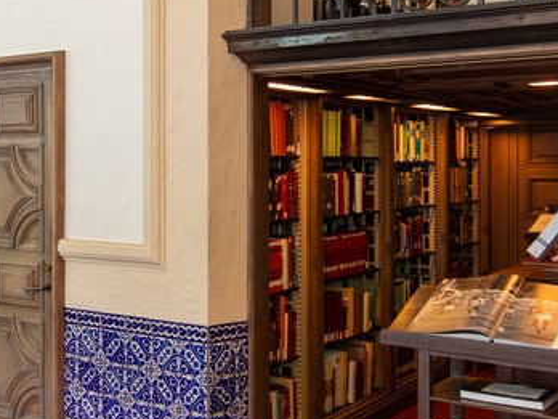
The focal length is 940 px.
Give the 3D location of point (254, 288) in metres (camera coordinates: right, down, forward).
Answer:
(-0.11, 0.34, 3.98)

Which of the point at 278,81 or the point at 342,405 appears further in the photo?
the point at 342,405

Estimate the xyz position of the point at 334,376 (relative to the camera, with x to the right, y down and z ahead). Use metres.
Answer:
(0.31, 0.95, 5.36)

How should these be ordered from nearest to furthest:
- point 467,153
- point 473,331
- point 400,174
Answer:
1. point 473,331
2. point 400,174
3. point 467,153

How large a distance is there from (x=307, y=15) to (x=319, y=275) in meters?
1.36

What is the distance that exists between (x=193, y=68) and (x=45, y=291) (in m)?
1.34

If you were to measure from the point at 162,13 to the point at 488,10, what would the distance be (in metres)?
1.32

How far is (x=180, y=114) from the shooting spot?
12.6 feet

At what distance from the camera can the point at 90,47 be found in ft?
13.5

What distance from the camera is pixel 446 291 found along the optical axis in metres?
4.13

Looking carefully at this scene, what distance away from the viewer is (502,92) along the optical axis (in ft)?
18.8

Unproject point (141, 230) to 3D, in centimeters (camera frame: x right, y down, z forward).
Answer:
(-59, 9, 396)

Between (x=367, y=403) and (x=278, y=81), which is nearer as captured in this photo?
(x=278, y=81)

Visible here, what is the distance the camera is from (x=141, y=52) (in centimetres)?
393

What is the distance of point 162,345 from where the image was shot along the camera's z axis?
3.89m

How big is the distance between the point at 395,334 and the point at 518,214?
4468mm

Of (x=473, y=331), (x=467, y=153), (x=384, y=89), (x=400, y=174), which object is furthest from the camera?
(x=467, y=153)

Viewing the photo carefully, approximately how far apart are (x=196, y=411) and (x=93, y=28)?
67.5 inches

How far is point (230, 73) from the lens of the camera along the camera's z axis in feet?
12.8

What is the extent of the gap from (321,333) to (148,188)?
163 centimetres

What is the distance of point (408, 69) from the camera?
406 cm

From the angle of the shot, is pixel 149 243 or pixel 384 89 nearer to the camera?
pixel 149 243

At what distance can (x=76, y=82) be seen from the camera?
4.17m
